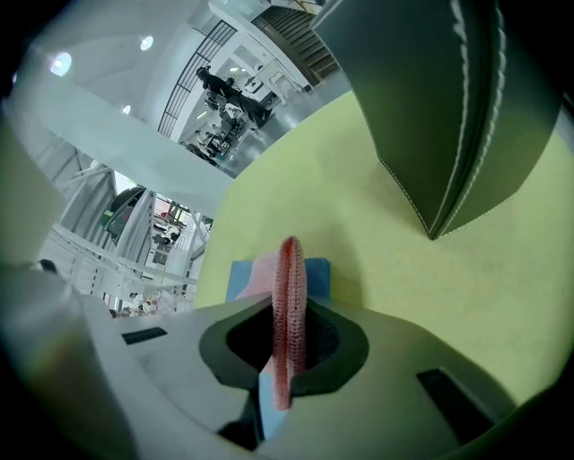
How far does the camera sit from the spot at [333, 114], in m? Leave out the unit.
0.17
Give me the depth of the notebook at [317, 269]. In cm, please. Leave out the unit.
10
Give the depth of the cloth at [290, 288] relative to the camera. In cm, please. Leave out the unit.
8
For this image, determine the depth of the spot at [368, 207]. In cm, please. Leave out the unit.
10
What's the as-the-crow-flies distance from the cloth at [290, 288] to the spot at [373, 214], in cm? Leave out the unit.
8
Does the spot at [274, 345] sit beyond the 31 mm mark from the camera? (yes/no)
yes
